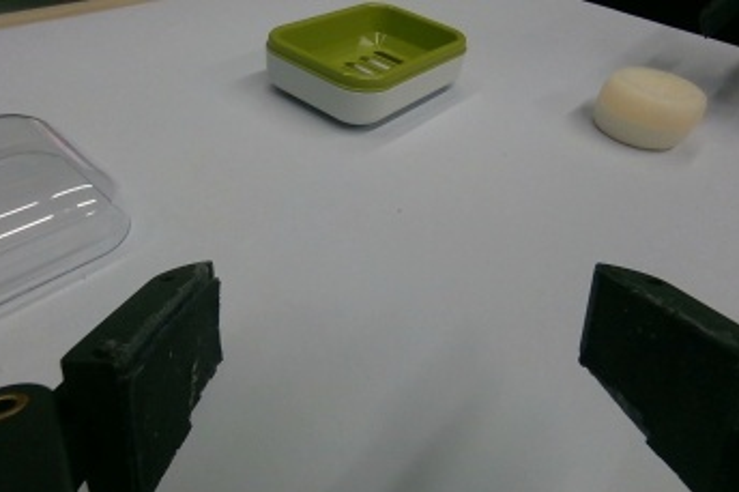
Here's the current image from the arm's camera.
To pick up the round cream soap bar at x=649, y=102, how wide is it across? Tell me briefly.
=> Around 2.5 inches, I'd say.
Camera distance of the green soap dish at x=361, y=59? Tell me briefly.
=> Approximately 13.9 inches.
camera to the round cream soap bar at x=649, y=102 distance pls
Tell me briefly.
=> Maybe 12.1 inches.
